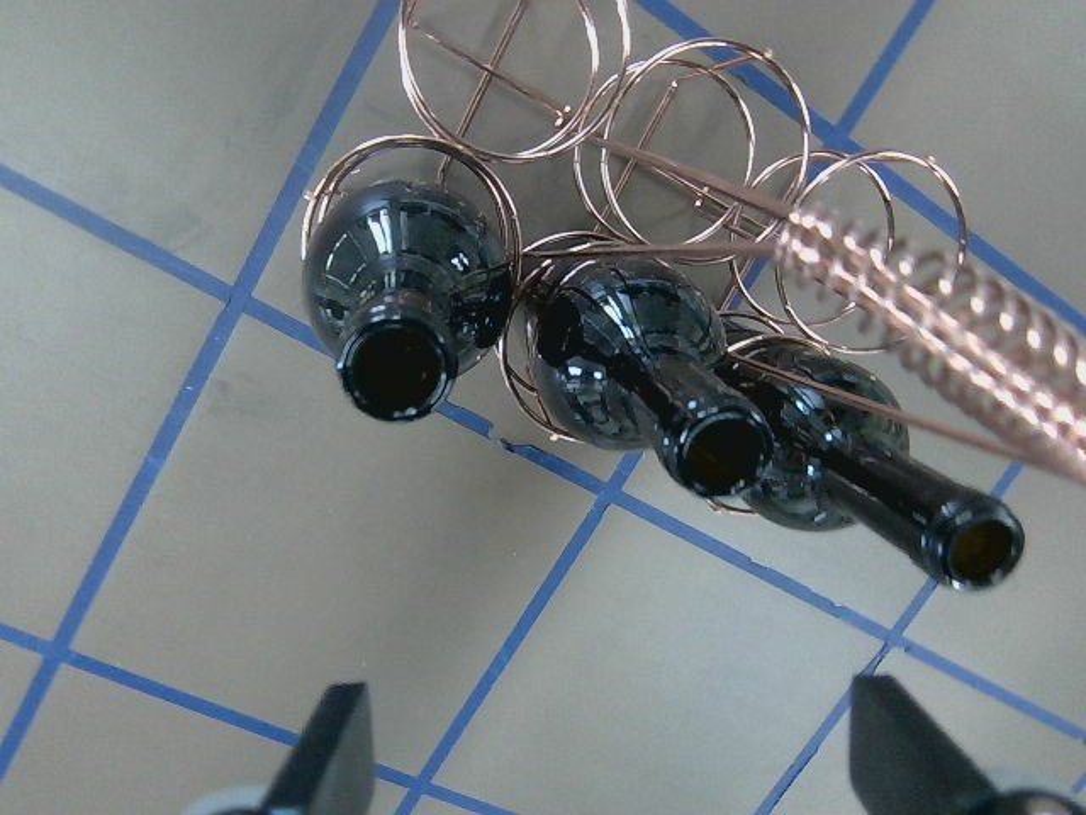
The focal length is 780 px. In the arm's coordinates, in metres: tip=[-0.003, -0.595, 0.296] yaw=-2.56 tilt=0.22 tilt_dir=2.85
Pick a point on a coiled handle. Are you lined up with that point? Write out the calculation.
Coiled handle: pixel (951, 333)
Where the gripper would land: (494, 380)
Offset right in the image ≈ 0.124 m
Offset up in the image ≈ 0.057 m
Image right, in the arm's axes = (cos(yaw), sin(yaw)) = (cos(-2.56), sin(-2.56)) = (-0.836, -0.549)
Image up, in the arm's axes = (-sin(yaw), cos(yaw)) = (0.549, -0.836)
Move = offset right × image right + offset up × image up = 0.124 × (-0.836, -0.549) + 0.057 × (0.549, -0.836) = (-0.072, -0.116) m
New position = tip + move = (-0.003, -0.595) + (-0.072, -0.116) = (-0.075, -0.711) m
Distance to move = √((-0.072)² + (-0.116)²) = 0.137 m
Lined up (within 0.02 m)? 0.137 ≥ 0.02, so no
